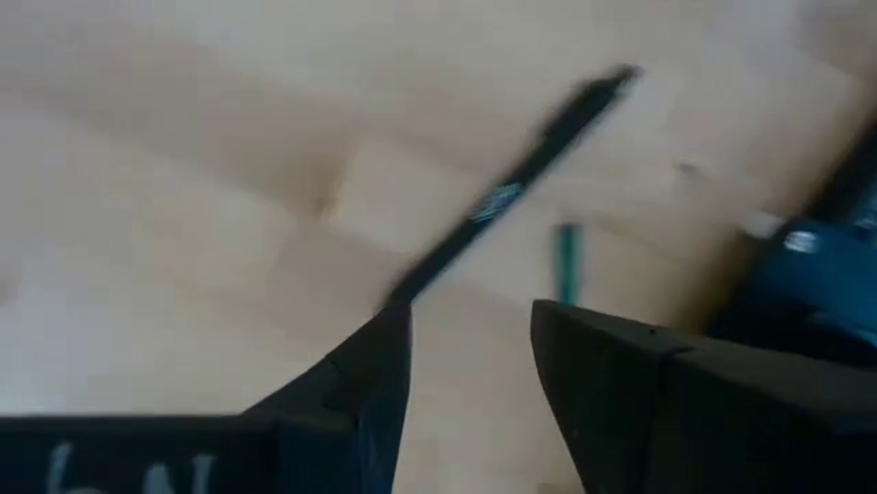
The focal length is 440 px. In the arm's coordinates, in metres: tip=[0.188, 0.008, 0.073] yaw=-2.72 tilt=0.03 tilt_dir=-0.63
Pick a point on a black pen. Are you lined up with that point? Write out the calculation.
Black pen: at (507, 191)
Spot straight below the gripper: (468, 221)
Error right in the image ≈ 0.016 m
Error up in the image ≈ 0.014 m
Image right, in the arm's axes = (cos(yaw), sin(yaw)) = (cos(-2.72), sin(-2.72)) = (-0.912, -0.409)
Image up, in the arm's axes = (-sin(yaw), cos(yaw)) = (0.409, -0.912)
Move = error right × image right + error up × image up = 0.016 × (-0.912, -0.409) + 0.014 × (0.409, -0.912) = (-0.009, -0.019) m
Goal = tip + move = (0.188, 0.008) + (-0.009, -0.019) = (0.179, -0.011) m
Distance to move = √((-0.009)² + (-0.019)²) = 0.021 m
Lined up (within 0.02 m)? 0.021 ≥ 0.02, so no
